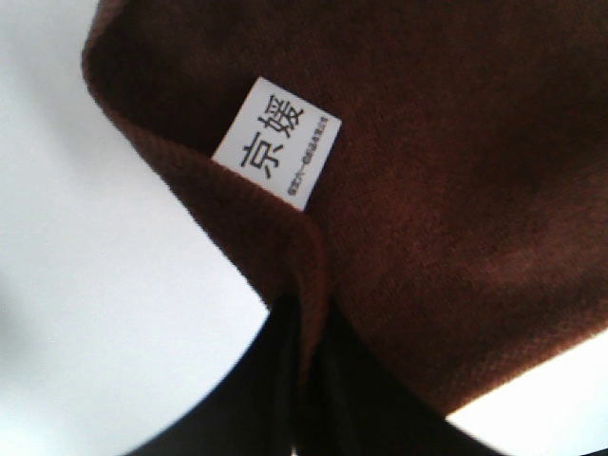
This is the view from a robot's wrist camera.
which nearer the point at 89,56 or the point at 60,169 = the point at 89,56
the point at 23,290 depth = 18 centimeters
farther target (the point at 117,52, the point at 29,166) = the point at 29,166
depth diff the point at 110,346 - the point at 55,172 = 4 centimeters
